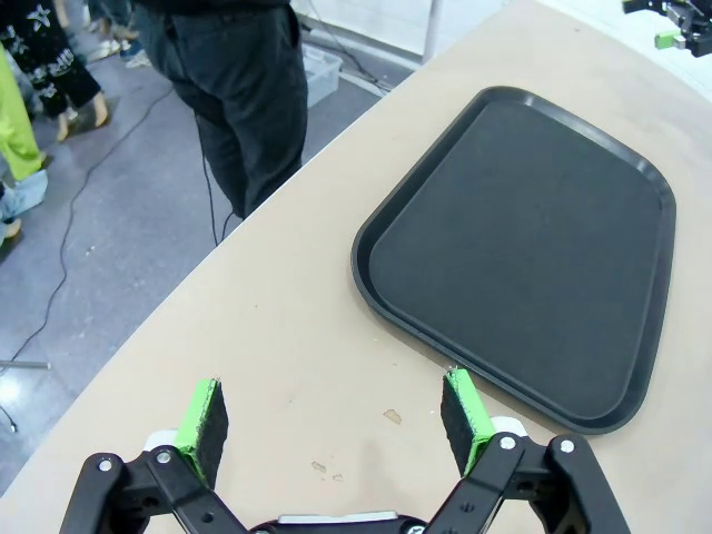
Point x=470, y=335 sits 27.8 centimetres from the camera.
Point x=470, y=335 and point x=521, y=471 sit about 19.4 centimetres from each other.
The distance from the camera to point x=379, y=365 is 27.4 centimetres.
